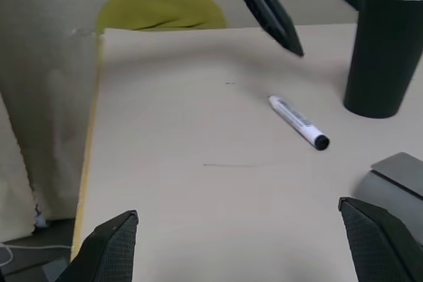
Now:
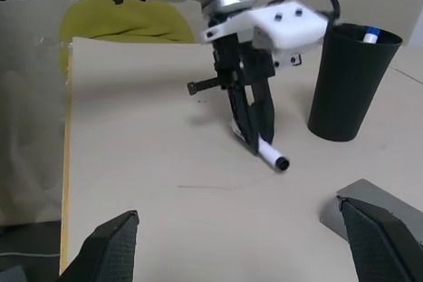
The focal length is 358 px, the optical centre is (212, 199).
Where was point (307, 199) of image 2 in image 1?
[341, 176]
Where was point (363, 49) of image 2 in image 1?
[406, 7]
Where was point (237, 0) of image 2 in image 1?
out of view
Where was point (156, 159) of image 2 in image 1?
[180, 138]
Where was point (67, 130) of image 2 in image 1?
[94, 113]
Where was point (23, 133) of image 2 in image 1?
[65, 130]
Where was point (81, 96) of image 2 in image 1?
[110, 82]
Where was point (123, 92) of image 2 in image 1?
[152, 76]
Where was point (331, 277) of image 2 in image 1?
hidden
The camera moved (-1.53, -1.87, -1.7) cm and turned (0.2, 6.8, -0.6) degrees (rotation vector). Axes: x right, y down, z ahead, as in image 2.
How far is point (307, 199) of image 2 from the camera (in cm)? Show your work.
In image 1: (341, 176)
Lens distortion: small
Without the rotation = (341, 176) rotated by (-0.2, -6.8, 0.6) degrees = (295, 179)
Parallax in y = 179 − 199 = -20 px
Pixels from centre = 179 − 199 = -20 px
Depth = (focal length × move down − pixels from centre × move ahead) ÷ parallax = (358 × (-1.87) − (-20) × (-1.7)) ÷ (-20) = (-669.46 − 34) ÷ (-20) = -703.46 ÷ (-20) = 35.2 cm
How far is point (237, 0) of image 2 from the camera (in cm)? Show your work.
In image 1: out of view, so can't triangulate
Depth by eye ≈ 33.5 cm
